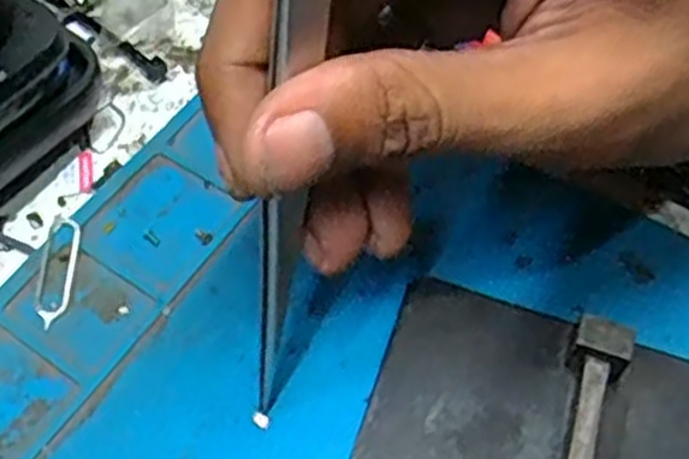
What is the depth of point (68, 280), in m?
0.189
